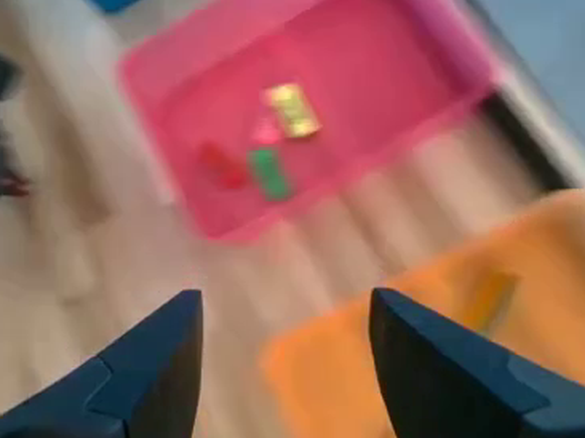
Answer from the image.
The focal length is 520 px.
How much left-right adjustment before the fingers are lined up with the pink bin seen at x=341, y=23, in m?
0.079 m to the right.

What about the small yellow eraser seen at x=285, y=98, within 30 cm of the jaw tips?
No.

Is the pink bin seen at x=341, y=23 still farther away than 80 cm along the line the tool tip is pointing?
No.

